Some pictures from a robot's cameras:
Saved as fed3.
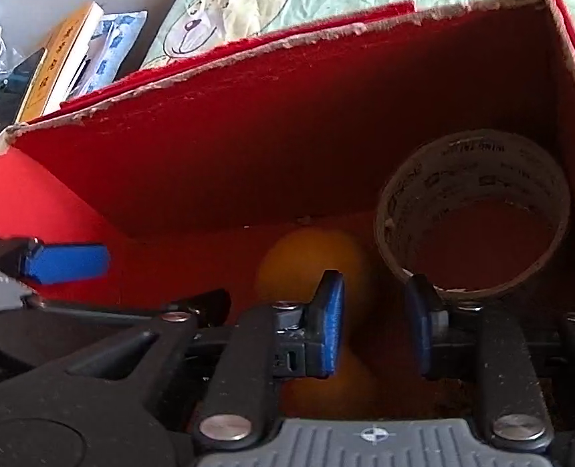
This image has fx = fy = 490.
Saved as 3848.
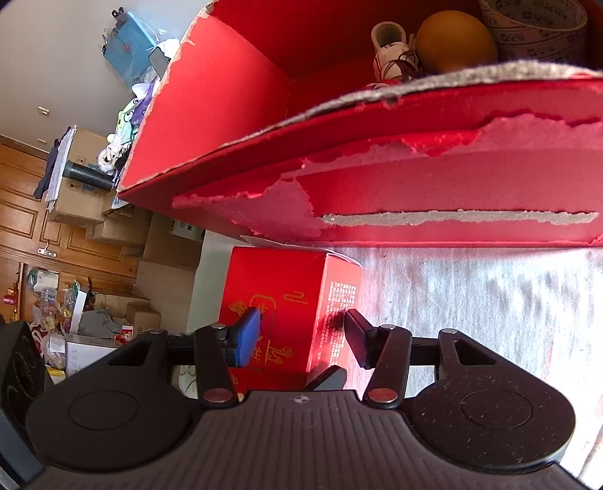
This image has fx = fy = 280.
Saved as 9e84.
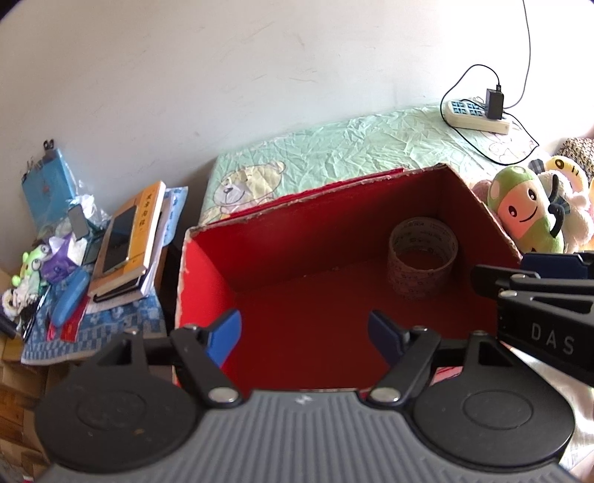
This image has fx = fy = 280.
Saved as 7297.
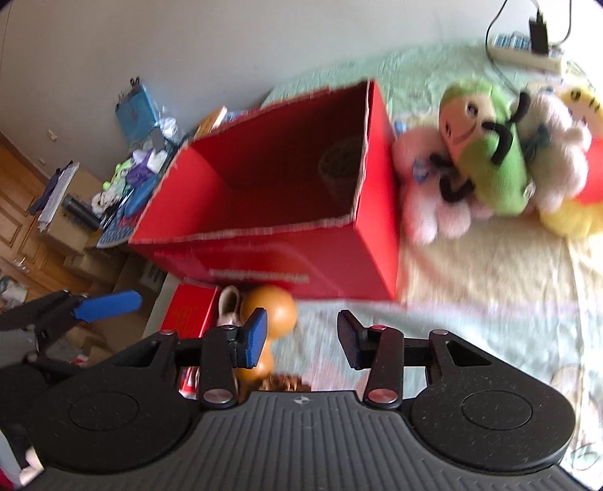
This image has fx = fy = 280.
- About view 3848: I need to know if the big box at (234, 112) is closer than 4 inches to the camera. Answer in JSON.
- {"result": false}
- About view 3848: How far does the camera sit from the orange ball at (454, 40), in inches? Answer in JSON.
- {"result_in": 4.8}
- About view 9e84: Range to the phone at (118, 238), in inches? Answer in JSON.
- {"result_in": 18.4}
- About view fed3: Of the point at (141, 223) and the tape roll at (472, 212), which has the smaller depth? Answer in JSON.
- {"result": "tape roll at (472, 212)"}
